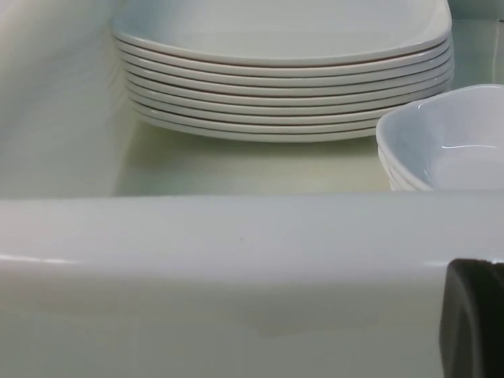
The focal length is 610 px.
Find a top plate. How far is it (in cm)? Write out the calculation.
Location: (236, 5)
Edges: (126, 4), (447, 4)
Size in the image = 447 - 126 = 321 px
Real size ≈ 23.3 cm
Depth = focal length * real size / size in the image = 610 * 23.3 / 321 = 44.3 cm
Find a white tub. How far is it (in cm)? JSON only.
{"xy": [118, 247], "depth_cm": 14.0}
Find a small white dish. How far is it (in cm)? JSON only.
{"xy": [486, 137], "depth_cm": 36.9}
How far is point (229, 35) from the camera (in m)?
0.447
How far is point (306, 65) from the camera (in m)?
0.373
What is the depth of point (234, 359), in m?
0.164
